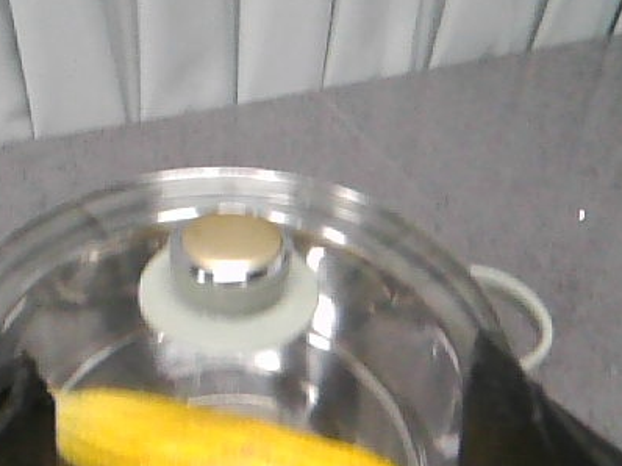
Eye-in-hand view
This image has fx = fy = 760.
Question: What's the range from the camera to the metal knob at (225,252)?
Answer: 273 millimetres

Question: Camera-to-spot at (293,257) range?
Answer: 308 millimetres

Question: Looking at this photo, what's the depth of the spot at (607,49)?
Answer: 886 millimetres

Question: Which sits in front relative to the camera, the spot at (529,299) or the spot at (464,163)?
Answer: the spot at (529,299)

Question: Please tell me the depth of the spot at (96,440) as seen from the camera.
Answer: 266 millimetres

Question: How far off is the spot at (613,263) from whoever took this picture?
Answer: 588 millimetres

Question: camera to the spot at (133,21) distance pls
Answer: 635 millimetres

